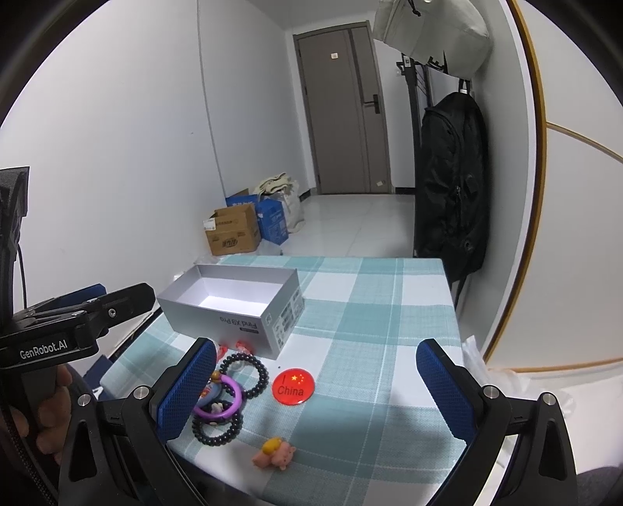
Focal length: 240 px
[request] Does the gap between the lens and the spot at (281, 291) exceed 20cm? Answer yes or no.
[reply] Yes.
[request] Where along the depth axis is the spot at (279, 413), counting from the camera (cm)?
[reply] That's 19.0cm.
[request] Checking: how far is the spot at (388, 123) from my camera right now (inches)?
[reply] 79.0in.
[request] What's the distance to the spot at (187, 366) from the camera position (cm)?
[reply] Its depth is about 7.5cm.
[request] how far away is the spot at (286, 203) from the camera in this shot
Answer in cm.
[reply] The depth is 159.0cm.
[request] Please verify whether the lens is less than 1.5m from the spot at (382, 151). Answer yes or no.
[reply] No.
